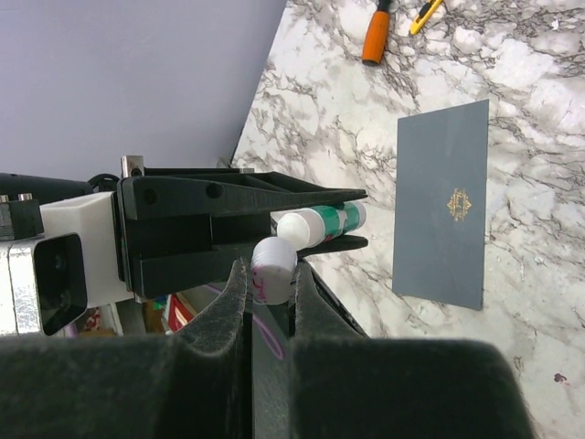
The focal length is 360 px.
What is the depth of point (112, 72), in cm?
61.6
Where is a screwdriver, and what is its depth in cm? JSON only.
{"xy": [376, 37], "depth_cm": 46.0}
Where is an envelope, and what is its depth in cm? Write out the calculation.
Pixel: (441, 207)
Edges: (437, 301), (443, 109)
Size in pixels = √((443 - 437)² + (301 - 109)²) = 192 px
Physical size ≈ 22.1 cm
Depth = focal length × physical size / size in pixels = 360 × 22.1 / 192 = 41.4 cm
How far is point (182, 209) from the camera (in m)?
0.185
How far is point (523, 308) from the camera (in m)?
0.342
